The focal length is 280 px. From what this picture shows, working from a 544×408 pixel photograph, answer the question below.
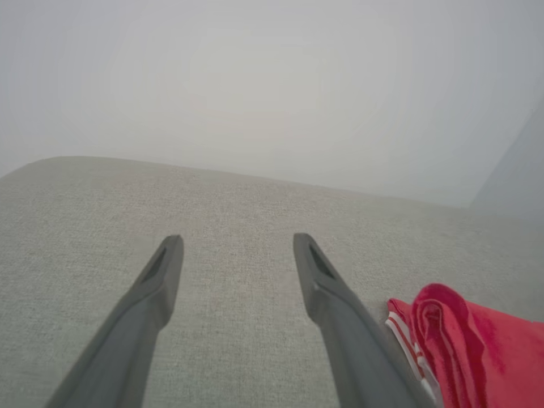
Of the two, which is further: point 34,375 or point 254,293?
point 254,293

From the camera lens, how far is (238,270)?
0.798ft

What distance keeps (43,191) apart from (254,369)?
30.9 centimetres

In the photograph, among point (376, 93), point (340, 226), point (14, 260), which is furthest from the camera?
point (376, 93)

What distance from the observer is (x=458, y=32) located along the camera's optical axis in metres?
0.44

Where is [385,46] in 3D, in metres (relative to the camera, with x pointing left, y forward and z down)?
(-0.176, 0.441, -0.247)

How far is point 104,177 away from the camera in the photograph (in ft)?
1.09

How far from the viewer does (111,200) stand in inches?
11.55

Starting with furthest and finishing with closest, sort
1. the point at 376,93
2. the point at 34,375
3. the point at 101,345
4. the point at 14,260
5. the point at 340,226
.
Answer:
the point at 376,93, the point at 340,226, the point at 14,260, the point at 34,375, the point at 101,345

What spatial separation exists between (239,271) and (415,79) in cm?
44.2

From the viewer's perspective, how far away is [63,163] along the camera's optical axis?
1.167 ft

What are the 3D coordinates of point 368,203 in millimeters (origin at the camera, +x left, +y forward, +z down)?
(-122, 368, -1)

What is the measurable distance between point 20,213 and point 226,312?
0.25 meters

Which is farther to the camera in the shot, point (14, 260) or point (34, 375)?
point (14, 260)

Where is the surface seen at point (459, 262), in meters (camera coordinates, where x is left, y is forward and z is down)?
(-0.192, 0.302, 0.059)

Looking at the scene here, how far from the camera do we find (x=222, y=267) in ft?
0.79

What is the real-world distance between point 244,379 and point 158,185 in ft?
0.78

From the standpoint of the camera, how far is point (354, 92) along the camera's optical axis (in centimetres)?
47.6

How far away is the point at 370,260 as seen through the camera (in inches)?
11.03

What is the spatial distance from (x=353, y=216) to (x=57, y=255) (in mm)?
306

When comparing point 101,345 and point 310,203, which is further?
point 310,203

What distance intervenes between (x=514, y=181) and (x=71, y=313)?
30.42 inches

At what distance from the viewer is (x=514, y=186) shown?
0.60 meters
